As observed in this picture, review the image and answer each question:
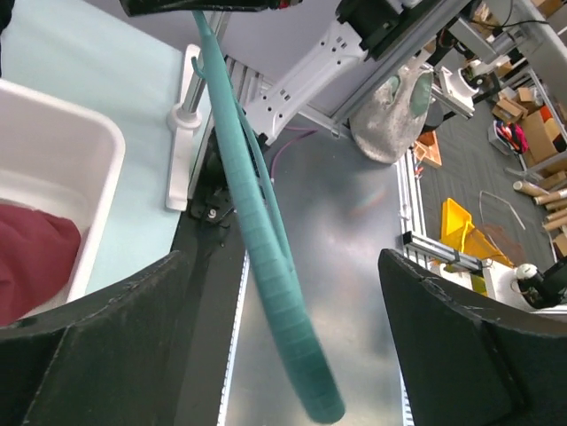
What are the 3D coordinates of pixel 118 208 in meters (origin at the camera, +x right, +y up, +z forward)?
(-0.250, 0.011, 0.511)

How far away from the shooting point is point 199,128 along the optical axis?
0.630 m

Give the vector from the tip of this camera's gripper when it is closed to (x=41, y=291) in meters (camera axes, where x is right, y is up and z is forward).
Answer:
(-0.273, -0.067, 0.234)

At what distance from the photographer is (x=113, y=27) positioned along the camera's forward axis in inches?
25.40

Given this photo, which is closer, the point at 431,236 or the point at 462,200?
the point at 431,236

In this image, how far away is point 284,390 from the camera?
52.2 centimetres

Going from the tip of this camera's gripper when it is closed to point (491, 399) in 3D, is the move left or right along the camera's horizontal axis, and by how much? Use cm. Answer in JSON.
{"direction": "right", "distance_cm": 4.3}

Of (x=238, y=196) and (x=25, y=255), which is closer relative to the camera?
(x=238, y=196)

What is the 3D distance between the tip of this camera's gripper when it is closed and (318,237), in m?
0.542

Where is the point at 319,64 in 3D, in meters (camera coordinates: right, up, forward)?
(0.045, 0.206, 0.470)

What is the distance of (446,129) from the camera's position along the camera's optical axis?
9.993 feet

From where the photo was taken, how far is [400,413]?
0.612 meters

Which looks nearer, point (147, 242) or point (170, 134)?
point (147, 242)

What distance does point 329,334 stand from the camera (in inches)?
23.89

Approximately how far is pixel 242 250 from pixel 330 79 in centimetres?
30.2

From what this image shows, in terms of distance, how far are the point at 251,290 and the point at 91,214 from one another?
260mm

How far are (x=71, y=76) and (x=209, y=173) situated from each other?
0.271 m

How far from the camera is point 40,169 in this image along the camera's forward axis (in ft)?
1.431

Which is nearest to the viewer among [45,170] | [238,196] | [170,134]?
[238,196]

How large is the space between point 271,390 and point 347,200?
1.407 feet

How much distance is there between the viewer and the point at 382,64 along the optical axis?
2.420ft

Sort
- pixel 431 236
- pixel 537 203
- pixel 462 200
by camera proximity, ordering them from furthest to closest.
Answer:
1. pixel 537 203
2. pixel 462 200
3. pixel 431 236

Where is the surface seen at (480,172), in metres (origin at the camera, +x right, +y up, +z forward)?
(1.705, 0.378, 3.019)

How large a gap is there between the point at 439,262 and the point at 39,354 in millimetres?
904

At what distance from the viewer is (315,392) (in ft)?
0.364

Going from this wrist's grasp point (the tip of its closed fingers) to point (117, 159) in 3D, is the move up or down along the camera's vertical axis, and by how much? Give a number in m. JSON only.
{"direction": "up", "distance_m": 0.077}

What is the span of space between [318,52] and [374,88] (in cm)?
35.1
